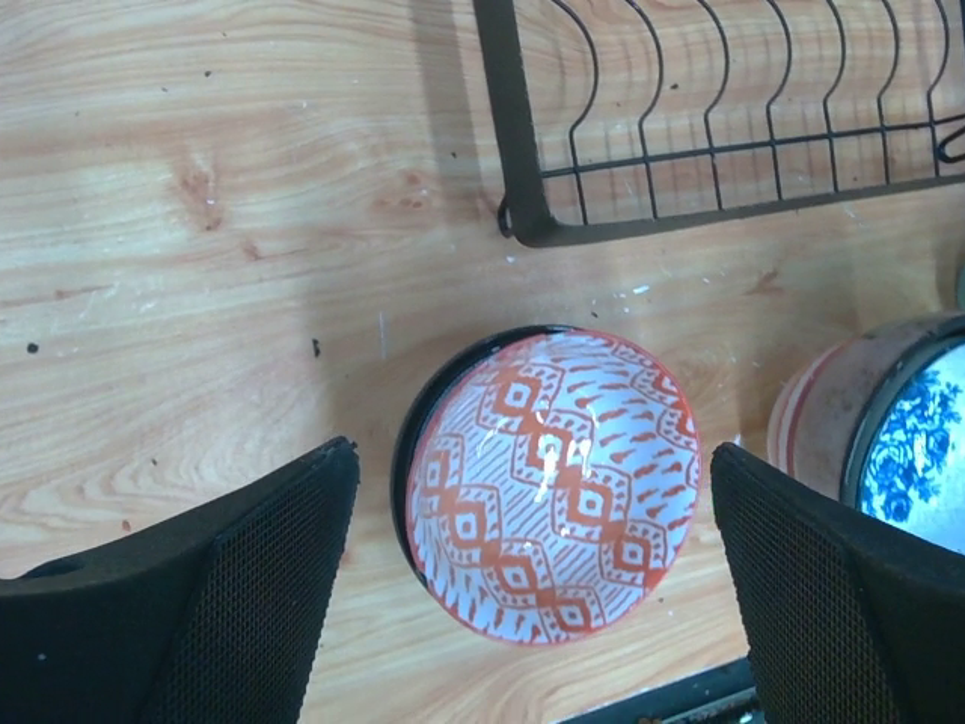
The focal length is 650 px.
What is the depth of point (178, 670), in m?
0.076
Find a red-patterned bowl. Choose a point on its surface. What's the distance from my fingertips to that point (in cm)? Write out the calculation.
Where the fingertips would meet: at (531, 449), depth ≈ 14.9 cm
Red-patterned bowl: at (548, 459), depth ≈ 28.3 cm
Forward = object depth − fingertip depth = 28.3 − 14.9 = 13.4 cm
Right of the fingertips ≈ 0.7 cm
Down from the fingertips ≈ 2.1 cm
Total distance = √(forward² + right² + down²) = √(13.4² + 0.7² + 2.1²) = 13.6 cm
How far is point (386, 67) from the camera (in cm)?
29.7
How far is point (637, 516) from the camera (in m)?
0.274
